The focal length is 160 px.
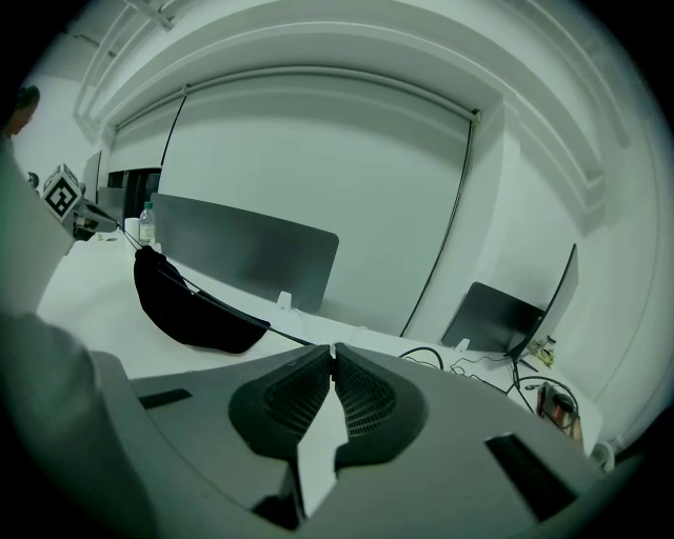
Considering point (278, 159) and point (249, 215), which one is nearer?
point (249, 215)

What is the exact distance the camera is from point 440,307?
54.3 centimetres

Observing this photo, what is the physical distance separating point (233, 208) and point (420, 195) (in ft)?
2.207

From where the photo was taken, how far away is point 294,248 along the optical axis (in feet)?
1.330

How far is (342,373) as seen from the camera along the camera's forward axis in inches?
3.75

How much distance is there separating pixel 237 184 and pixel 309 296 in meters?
0.632

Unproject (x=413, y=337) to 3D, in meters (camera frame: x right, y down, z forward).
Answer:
(0.350, 0.312, 0.654)

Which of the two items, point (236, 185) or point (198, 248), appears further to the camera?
point (236, 185)

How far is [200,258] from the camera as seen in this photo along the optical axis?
1.456ft

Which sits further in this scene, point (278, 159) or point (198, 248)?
point (278, 159)

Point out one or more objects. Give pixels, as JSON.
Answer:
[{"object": "cord", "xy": [283, 333]}, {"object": "bag", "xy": [185, 306]}]

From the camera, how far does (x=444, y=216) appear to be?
58.4 centimetres

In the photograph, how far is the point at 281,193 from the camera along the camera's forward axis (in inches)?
24.38

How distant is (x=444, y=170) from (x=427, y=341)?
0.713 metres

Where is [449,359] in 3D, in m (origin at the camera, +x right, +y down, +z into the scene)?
(0.360, 0.290, 0.408)

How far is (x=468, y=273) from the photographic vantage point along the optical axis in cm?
45.3

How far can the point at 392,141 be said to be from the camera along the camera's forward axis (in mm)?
528

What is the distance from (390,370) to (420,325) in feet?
2.249
